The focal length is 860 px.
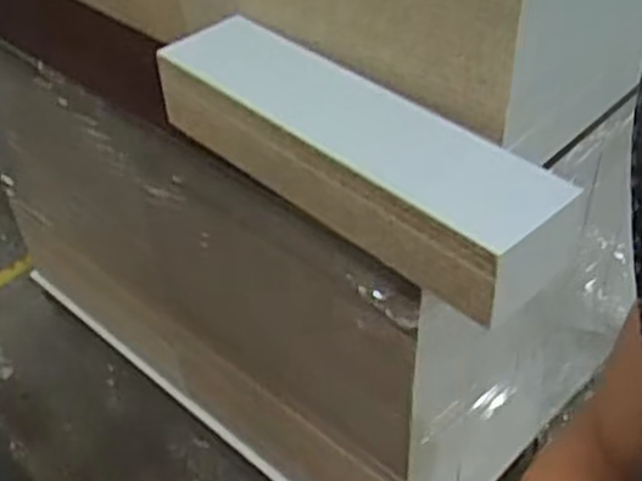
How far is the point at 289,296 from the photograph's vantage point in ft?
3.606

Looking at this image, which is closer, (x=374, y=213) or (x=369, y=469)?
(x=374, y=213)

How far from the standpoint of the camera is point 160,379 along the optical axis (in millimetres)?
1704

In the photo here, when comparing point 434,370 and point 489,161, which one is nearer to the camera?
point 489,161

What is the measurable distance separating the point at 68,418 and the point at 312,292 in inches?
36.05

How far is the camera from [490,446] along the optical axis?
1441 mm

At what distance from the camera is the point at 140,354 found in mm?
1689

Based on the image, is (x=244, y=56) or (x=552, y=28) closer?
(x=552, y=28)

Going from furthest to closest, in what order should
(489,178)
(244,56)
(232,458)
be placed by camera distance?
(232,458), (244,56), (489,178)

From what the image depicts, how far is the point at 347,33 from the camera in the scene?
0.990 meters

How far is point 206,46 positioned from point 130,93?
0.304m

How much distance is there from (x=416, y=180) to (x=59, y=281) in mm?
1073

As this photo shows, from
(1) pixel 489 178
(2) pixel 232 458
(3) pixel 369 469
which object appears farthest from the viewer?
(2) pixel 232 458

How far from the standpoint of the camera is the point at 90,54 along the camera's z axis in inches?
52.50

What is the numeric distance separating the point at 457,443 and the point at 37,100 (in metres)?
0.867

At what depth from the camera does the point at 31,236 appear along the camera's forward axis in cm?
174.3

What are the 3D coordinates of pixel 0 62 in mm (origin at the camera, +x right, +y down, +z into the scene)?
(-517, -287, 1395)

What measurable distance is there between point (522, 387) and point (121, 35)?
85.8 cm

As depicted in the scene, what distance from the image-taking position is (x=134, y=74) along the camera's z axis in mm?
1321

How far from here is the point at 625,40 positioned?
3.353 feet

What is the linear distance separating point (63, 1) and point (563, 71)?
0.804m

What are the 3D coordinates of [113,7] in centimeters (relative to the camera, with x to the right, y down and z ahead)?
(-31.2, -35.1, 130.7)

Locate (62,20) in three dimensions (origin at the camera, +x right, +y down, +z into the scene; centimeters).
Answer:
(-40.2, -34.3, 134.9)
